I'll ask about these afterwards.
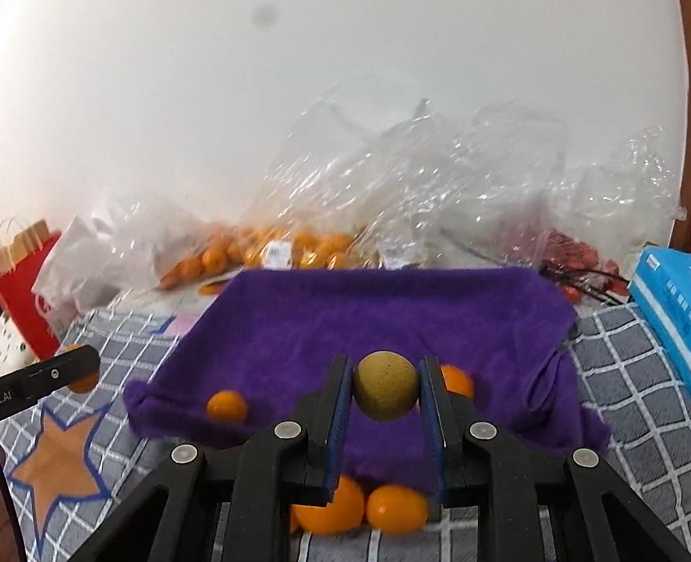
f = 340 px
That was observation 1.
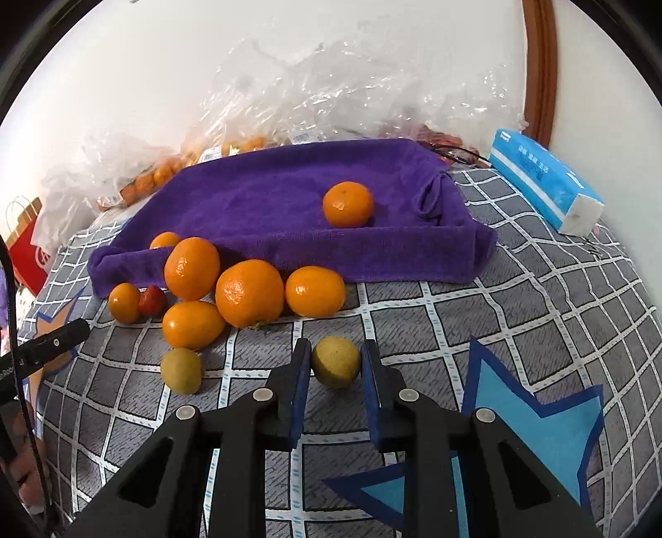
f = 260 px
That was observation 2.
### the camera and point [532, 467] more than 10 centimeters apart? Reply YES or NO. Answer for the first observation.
NO

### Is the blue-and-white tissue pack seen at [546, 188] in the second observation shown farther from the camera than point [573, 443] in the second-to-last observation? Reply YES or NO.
YES

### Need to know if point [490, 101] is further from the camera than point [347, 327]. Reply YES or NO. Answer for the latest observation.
YES

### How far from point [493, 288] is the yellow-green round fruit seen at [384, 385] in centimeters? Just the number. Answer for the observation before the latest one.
24.9

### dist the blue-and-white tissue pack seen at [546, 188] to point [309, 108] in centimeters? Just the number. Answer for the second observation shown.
31.9

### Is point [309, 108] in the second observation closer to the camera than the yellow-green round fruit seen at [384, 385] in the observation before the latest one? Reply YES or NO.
NO

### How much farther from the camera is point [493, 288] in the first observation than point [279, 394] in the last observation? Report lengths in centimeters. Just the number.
23.5

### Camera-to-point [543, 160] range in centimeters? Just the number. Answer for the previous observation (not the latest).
24.8

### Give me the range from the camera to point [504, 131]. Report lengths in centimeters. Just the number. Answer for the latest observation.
23.2

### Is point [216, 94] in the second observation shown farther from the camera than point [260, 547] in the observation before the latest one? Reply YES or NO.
YES

